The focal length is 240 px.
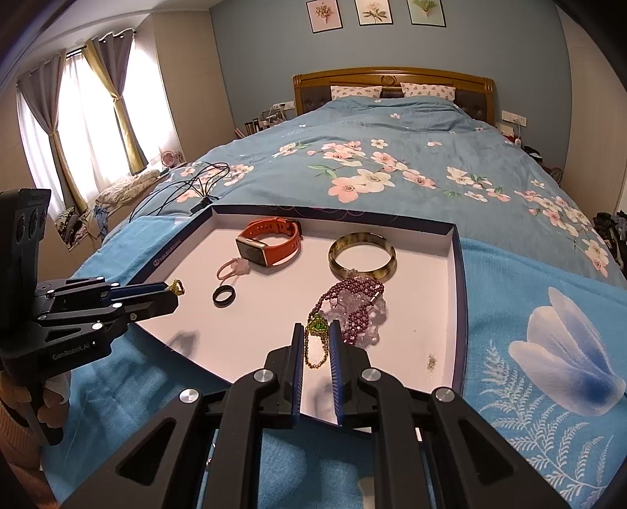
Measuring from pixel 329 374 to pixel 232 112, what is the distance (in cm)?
312.0

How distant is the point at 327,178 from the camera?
487 mm

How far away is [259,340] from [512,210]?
586 millimetres

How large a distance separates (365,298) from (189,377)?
0.480 ft

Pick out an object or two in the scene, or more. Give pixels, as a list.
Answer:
- small green pendant (318,326)

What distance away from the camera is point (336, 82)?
163.0 cm

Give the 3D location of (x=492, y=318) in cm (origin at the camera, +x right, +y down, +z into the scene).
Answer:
(14.0, 3.8, 15.0)

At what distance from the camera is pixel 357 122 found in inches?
39.62

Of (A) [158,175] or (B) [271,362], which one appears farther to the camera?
(A) [158,175]

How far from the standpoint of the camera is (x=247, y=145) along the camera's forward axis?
107.7cm

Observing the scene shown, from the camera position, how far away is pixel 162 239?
0.301 m

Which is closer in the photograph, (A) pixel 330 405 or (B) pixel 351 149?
(A) pixel 330 405

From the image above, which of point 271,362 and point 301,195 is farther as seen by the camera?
point 301,195

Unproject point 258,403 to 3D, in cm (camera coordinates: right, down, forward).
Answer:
(-1.7, 4.0, 6.3)

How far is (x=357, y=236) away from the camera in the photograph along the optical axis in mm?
239

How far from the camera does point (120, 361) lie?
16.7cm

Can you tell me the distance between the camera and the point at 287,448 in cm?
11.3

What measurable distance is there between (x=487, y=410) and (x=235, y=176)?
3.049 ft
